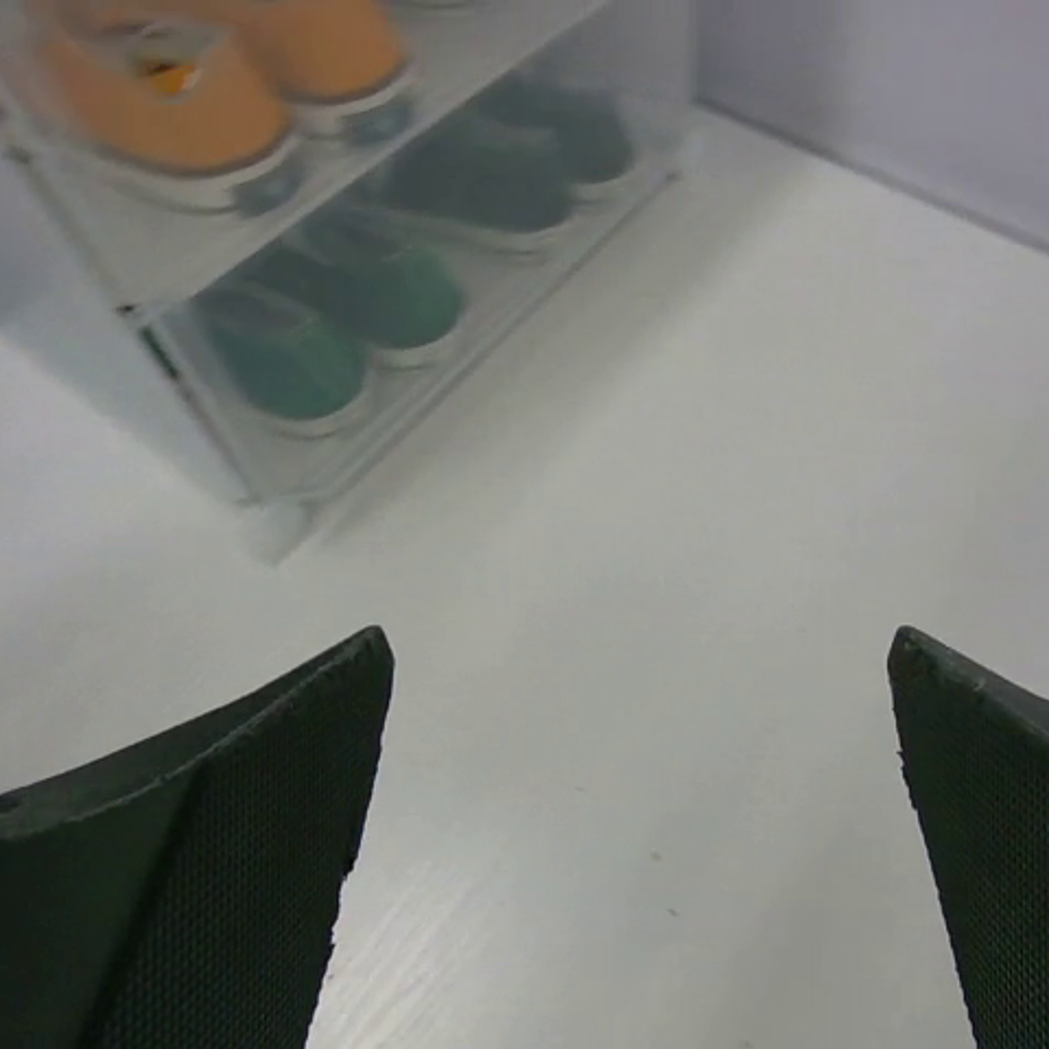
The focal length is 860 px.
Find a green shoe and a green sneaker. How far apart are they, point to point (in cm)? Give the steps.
Green shoe: at (302, 372), depth ≈ 44.5 cm
Green sneaker: at (486, 184), depth ≈ 51.6 cm
Gap in the image plane ≈ 15.1 cm
Depth gap = 51.6 - 44.5 = 7.1 cm
Distance = √(gap in the image plane² + depth gap²) = √(15.1² + 7.1²) = 16.7 cm
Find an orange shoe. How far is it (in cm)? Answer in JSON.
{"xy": [180, 119], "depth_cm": 34.6}
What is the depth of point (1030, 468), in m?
0.505
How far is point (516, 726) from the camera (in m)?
0.420
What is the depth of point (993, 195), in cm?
60.7
